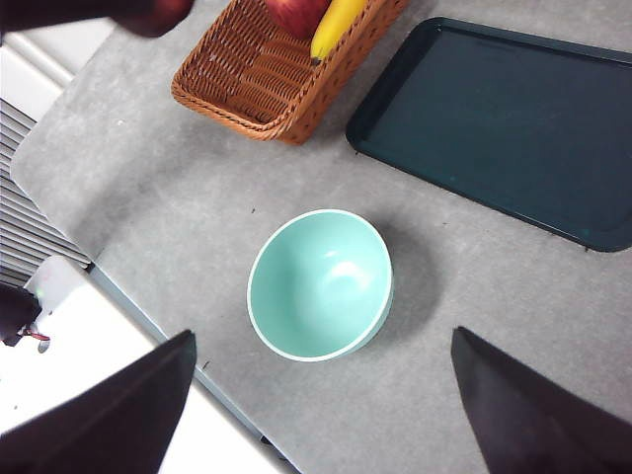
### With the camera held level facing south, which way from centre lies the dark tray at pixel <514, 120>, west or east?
west

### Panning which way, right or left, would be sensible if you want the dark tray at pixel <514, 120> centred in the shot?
right

